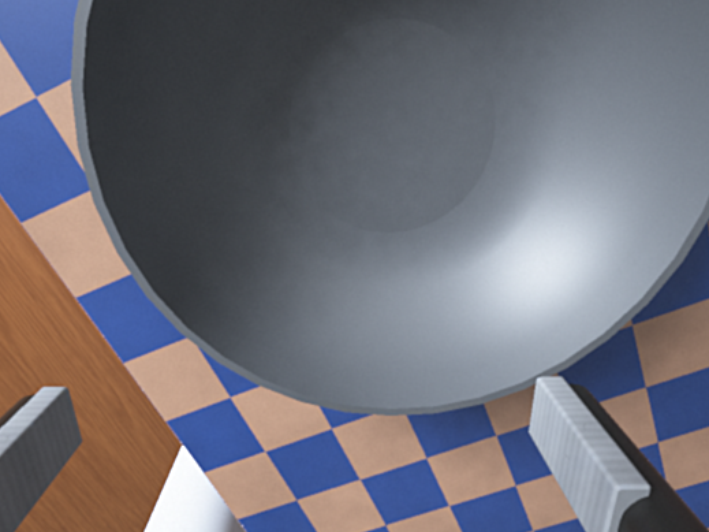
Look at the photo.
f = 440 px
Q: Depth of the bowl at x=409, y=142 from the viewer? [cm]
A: 16.3 centimetres
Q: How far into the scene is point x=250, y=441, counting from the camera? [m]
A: 0.221 metres
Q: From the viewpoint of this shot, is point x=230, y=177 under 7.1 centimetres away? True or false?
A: false
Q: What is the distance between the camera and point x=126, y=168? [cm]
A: 13.0 centimetres
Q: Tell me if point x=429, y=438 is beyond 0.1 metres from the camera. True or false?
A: true
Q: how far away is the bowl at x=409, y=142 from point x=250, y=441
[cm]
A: 16.2 centimetres
